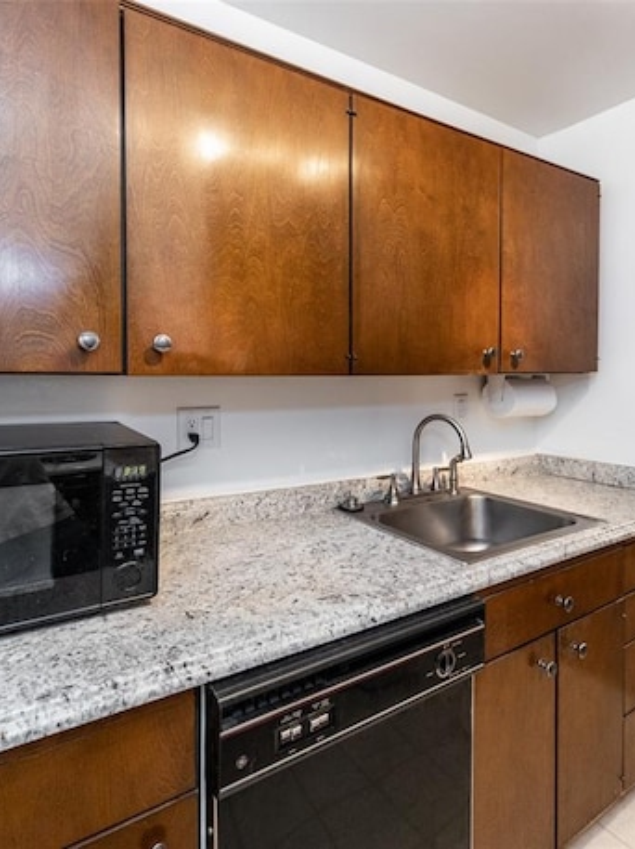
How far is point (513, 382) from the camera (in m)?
2.043
